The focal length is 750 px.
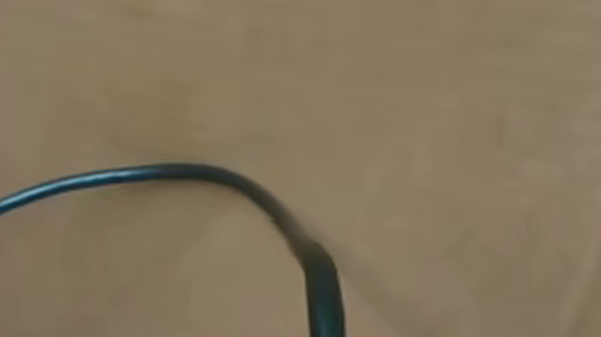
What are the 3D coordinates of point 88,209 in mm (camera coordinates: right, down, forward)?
(-77, 15, 277)

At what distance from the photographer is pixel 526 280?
22.0 cm

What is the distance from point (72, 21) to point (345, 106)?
0.078 meters

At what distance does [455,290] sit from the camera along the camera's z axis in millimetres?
236

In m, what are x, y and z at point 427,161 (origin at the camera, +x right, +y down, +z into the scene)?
(0.034, -0.002, 0.196)

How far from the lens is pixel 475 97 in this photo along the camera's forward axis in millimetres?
174

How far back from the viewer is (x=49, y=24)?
0.210 m

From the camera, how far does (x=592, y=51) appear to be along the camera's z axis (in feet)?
0.508

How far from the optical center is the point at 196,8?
18.6cm

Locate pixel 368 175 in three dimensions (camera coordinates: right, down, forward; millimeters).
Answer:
(19, 2, 209)

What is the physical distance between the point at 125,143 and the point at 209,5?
70mm

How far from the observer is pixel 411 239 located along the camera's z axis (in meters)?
0.224

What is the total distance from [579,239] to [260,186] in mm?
95

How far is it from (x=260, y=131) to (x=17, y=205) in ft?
0.422

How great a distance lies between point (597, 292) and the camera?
0.698 feet

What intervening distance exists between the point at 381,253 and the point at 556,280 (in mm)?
54

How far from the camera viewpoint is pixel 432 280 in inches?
9.34
